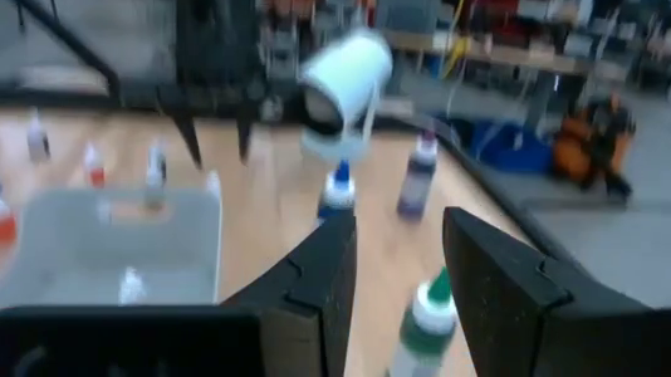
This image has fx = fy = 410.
From the camera's view, which of the two is not the leftmost: the small bottle at <430, 314> or the tiny orange bottle at <0, 219>? -> the small bottle
In a y-up frame laid over the photo, is the y component of the offset vector from the small bottle at <430, 314> toward the tiny orange bottle at <0, 219> negative or positive? -> positive
